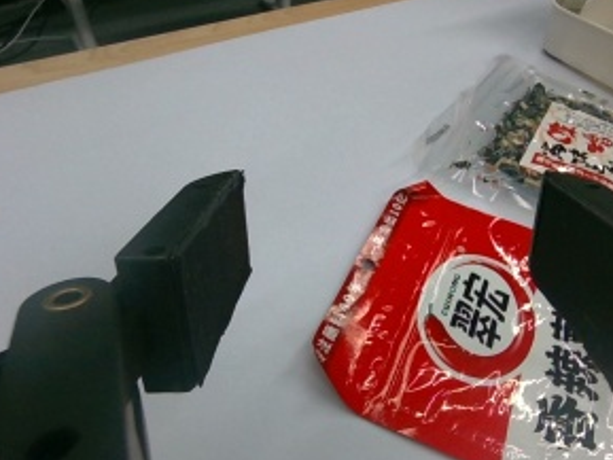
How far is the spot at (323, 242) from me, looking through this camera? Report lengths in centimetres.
27.8
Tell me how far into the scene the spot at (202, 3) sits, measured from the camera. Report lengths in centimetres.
201.5
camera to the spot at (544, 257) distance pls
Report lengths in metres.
0.095
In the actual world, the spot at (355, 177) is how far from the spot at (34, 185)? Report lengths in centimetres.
20.2
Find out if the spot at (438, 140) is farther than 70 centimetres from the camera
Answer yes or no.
no
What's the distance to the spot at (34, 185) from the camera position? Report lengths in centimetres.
30.7
